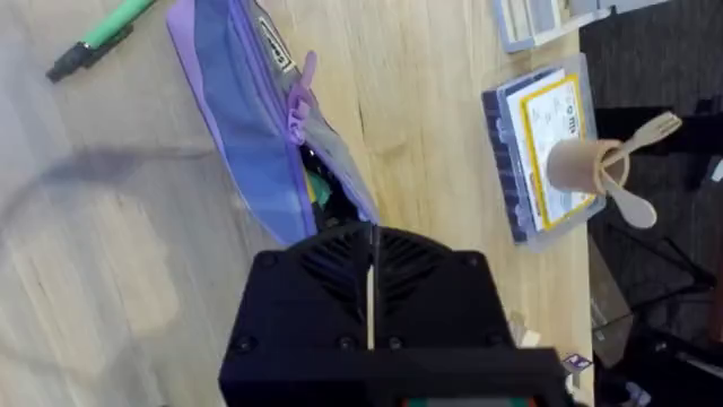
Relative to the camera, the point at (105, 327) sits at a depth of 317mm.
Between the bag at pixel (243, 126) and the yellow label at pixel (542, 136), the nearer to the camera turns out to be the bag.
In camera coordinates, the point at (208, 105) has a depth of 302mm.
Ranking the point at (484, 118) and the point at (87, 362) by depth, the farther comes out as the point at (484, 118).
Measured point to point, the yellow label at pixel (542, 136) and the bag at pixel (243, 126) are 328mm apart.
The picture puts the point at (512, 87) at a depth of 426mm.
